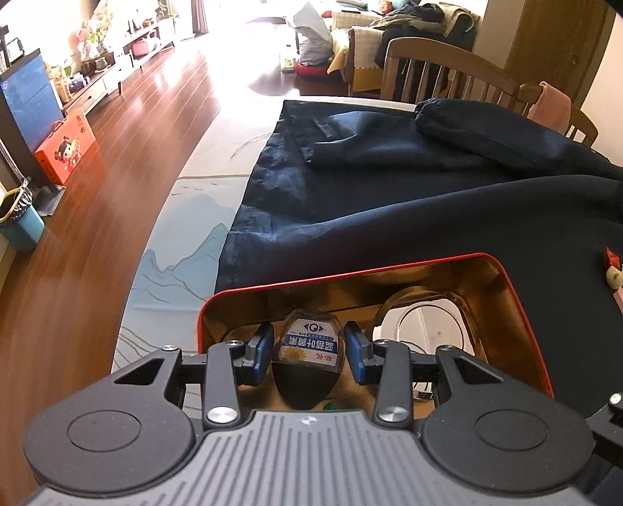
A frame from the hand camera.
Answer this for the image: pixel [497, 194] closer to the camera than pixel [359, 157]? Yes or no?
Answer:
Yes.
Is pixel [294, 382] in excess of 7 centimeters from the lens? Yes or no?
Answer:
Yes.
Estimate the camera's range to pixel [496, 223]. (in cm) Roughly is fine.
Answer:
From where the picture was taken, pixel [496, 223] is about 22 centimeters away.
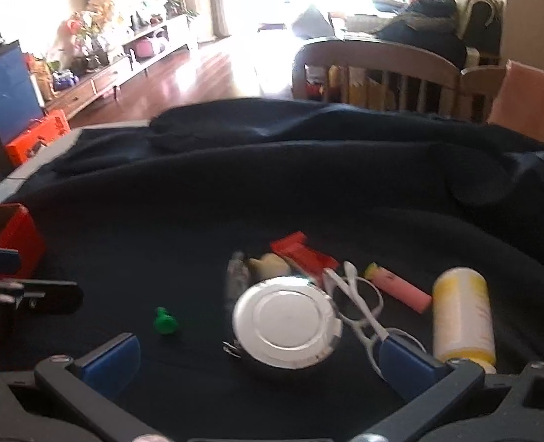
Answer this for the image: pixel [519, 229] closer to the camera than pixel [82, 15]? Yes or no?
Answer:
Yes.
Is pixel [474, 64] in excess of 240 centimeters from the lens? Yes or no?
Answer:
No.
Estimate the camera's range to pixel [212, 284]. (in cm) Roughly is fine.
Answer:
From where the picture was taken, pixel [212, 284] is about 30 centimeters away.
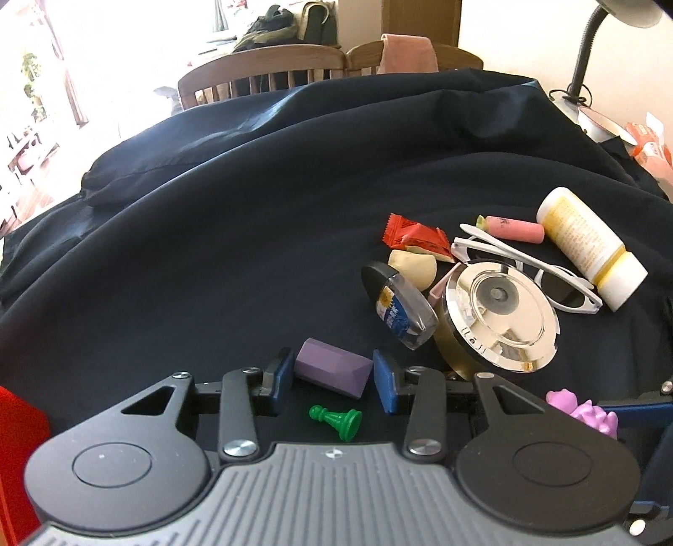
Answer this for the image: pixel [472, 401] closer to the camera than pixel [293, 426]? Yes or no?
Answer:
Yes.
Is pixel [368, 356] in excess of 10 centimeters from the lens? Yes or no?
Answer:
Yes.
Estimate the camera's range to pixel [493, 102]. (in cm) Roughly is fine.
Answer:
From where the picture was taken, pixel [493, 102] is about 26 centimeters away.
